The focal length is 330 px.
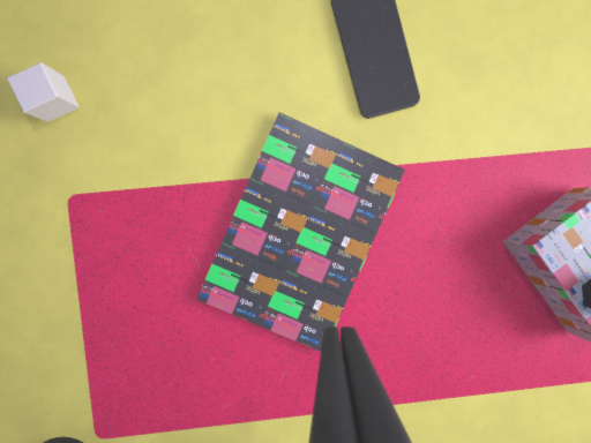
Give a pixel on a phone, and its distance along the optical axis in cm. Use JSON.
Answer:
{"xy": [376, 55], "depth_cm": 39.0}

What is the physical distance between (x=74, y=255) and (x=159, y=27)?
28.5 centimetres

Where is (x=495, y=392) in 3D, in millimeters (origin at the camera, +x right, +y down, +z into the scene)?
(250, 214, 416)

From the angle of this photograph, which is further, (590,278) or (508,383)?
(508,383)

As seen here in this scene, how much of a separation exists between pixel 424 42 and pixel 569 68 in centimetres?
18.4

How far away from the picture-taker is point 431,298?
0.409 metres

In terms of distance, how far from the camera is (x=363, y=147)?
15.77 inches

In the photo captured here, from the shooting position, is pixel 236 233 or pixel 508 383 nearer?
pixel 236 233

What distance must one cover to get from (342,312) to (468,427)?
21.7 centimetres

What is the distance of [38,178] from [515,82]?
57.9 centimetres

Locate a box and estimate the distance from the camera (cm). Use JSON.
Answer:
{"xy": [560, 257], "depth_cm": 36.3}

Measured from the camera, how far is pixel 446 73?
402 millimetres

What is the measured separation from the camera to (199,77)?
0.390m

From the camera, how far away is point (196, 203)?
39.4 centimetres

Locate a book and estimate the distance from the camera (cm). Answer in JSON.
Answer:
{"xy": [300, 232], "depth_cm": 39.0}

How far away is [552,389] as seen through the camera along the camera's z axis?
41.9 centimetres

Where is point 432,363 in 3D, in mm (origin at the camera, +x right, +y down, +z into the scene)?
(169, 176, 412)

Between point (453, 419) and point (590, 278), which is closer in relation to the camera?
point (590, 278)

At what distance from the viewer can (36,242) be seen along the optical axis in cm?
38.9

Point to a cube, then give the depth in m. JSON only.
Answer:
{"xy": [43, 92], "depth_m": 0.346}

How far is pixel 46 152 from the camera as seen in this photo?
386mm
